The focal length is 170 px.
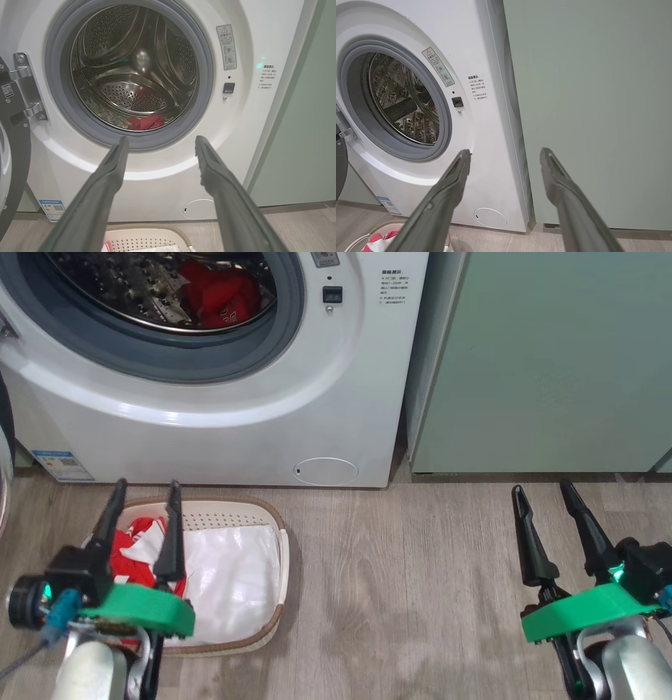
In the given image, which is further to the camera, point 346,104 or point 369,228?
point 369,228

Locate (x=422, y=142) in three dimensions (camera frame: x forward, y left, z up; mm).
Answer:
(594, 282, -58)

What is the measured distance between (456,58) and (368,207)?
98.6 centimetres

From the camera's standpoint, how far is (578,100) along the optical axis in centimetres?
31.9

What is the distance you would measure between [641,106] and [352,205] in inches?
52.18

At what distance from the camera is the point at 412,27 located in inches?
12.77

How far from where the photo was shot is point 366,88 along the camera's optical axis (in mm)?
515

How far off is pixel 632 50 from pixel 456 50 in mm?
295

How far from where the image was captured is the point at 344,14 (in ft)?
1.13

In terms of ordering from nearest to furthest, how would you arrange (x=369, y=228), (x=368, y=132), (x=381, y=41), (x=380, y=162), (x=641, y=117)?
1. (x=641, y=117)
2. (x=381, y=41)
3. (x=368, y=132)
4. (x=380, y=162)
5. (x=369, y=228)

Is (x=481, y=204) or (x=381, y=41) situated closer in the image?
(x=381, y=41)

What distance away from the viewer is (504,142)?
0.40 meters

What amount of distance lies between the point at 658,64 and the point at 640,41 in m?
0.05

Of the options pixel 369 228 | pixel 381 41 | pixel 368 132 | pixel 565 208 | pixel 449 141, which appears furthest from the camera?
pixel 369 228

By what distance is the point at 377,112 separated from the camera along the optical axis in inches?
21.93

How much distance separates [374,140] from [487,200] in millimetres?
401

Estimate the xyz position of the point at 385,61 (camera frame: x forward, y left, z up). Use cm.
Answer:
(51.9, 36.8, 20.0)

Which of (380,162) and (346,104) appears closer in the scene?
(346,104)

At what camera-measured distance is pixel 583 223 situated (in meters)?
0.06

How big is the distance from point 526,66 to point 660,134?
283 mm

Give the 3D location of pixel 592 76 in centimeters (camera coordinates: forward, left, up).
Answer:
(29.4, -15.4, 8.6)

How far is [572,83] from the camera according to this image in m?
0.31

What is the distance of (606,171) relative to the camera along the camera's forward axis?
0.38 m
